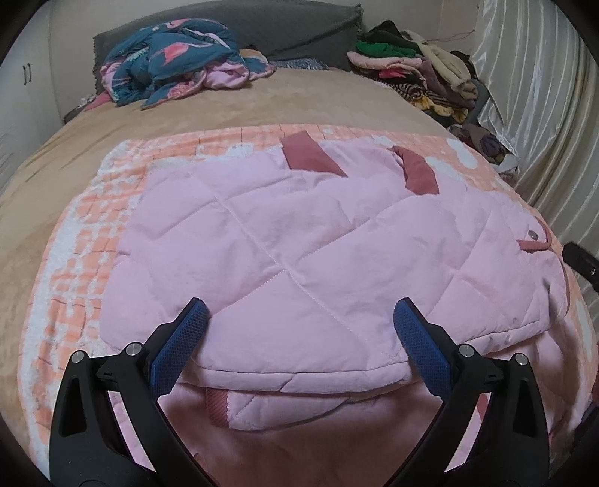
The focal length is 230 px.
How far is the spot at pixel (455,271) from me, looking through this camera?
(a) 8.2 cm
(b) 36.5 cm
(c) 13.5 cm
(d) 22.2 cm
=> (c)
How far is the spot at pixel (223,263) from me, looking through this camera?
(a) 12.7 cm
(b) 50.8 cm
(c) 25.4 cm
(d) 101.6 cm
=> (a)
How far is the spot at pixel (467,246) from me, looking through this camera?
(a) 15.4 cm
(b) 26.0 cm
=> (a)
